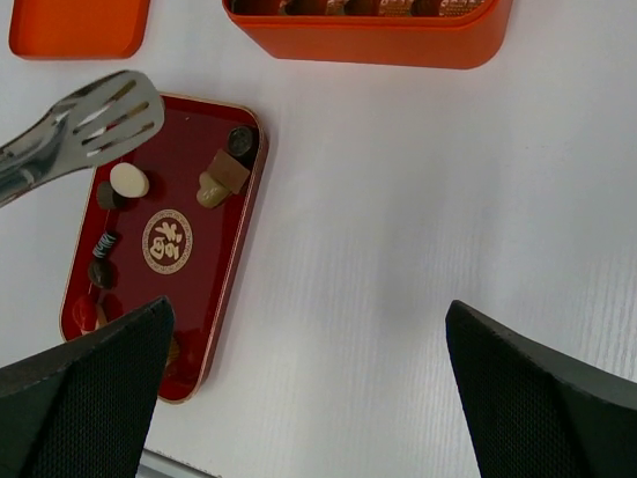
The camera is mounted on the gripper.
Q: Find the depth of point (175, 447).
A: 37.4cm.
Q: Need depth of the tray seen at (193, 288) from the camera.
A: 37.5cm.
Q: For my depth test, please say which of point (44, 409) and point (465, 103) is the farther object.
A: Point (465, 103).
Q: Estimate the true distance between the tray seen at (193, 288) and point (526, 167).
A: 26.5cm.
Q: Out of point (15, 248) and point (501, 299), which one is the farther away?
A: Point (15, 248).
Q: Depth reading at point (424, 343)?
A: 29.7cm.
